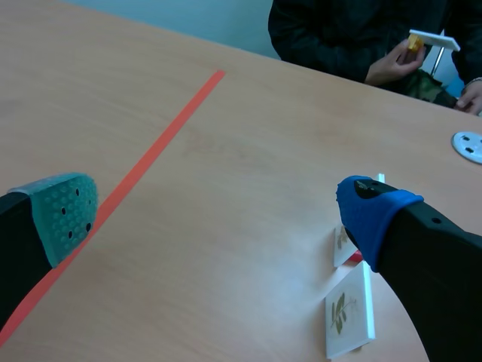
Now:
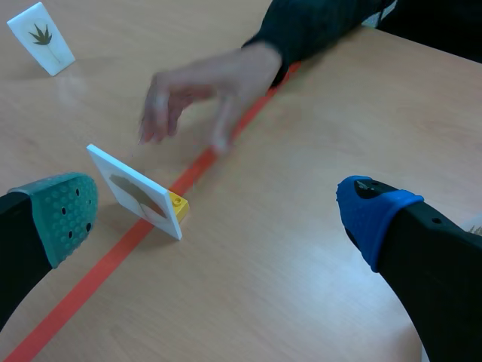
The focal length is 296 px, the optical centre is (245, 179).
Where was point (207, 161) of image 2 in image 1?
[124, 189]
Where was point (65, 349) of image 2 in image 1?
out of view
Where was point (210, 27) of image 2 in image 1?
[121, 64]
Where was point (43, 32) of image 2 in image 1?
out of view
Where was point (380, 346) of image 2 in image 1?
[294, 331]
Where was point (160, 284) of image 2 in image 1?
[83, 315]
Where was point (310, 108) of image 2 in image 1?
[219, 132]
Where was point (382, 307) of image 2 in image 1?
[293, 297]
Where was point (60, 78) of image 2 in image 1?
out of view
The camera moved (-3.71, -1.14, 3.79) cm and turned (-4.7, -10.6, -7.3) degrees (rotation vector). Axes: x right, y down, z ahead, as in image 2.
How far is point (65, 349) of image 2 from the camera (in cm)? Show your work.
Same point in image 1: out of view, so can't triangulate
Depth by eye ≈ 26.7 cm
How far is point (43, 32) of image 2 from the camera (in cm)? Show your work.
Same point in image 1: out of view, so can't triangulate
Depth by eye ≈ 42.2 cm
